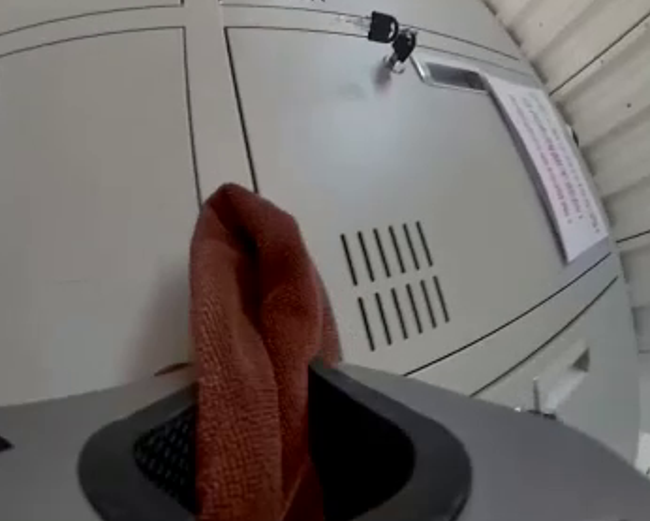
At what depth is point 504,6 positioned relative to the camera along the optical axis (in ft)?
3.624

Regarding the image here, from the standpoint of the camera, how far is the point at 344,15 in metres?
0.208

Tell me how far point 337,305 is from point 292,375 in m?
0.062

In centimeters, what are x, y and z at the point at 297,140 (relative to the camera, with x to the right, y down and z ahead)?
(-1.5, -7.3, 16.2)

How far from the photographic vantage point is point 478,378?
0.571 feet

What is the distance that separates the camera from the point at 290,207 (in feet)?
0.498

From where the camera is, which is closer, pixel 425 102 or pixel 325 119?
pixel 325 119

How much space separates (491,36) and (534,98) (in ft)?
0.373

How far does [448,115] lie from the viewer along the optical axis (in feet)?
0.718

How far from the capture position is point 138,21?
0.136 metres

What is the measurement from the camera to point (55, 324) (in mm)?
99

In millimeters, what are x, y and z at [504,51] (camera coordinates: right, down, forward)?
(266, -280, 311)

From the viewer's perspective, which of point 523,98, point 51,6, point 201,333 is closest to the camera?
point 201,333

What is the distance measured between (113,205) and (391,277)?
15.7 centimetres

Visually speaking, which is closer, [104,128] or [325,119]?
[104,128]

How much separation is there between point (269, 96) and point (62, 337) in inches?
7.11

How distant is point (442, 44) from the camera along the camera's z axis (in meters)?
0.252

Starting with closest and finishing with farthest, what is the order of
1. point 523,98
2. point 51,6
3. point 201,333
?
point 201,333 < point 51,6 < point 523,98

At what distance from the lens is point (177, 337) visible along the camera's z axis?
12.0 centimetres

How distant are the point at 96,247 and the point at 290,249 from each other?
0.323 feet

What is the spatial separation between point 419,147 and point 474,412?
0.177 metres

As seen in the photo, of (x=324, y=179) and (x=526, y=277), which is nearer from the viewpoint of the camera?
(x=324, y=179)

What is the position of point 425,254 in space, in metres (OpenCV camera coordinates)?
(0.063, -0.003, 0.177)
